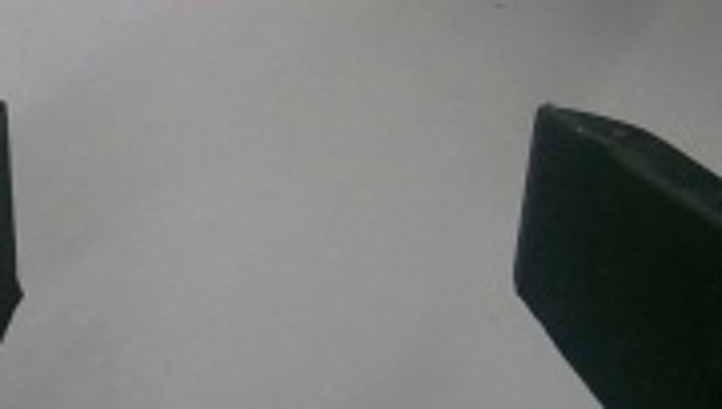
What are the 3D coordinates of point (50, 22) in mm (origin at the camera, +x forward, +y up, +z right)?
(182, 40, -68)

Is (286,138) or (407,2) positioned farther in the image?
(407,2)

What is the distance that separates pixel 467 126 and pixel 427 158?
0.061 ft

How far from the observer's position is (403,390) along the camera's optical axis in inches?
7.66

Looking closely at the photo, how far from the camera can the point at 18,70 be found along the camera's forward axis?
6.82 inches

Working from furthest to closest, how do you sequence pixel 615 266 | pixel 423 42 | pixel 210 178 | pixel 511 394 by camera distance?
pixel 423 42
pixel 511 394
pixel 210 178
pixel 615 266

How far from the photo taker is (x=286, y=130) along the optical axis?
205 mm

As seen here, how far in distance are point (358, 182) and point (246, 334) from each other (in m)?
0.050

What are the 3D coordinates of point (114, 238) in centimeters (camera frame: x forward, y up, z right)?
(17.1, -0.7, -5.0)

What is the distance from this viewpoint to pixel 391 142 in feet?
0.724

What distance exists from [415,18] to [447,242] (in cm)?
6.5

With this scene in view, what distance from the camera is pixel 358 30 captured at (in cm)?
23.1

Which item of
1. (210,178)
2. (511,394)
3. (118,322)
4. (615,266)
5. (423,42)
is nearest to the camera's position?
(615,266)

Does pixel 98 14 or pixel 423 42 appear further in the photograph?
pixel 423 42

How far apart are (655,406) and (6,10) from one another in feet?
0.485

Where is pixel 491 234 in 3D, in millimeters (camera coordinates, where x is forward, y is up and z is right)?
(226, -7, 31)

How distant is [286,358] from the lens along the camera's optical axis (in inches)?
7.17

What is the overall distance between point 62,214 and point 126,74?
38 millimetres

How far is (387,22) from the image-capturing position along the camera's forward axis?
0.778 ft

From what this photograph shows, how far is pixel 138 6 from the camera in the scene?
196 millimetres

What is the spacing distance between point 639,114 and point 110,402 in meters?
0.185

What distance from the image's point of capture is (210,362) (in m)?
0.173

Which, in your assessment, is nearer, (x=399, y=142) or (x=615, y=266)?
(x=615, y=266)
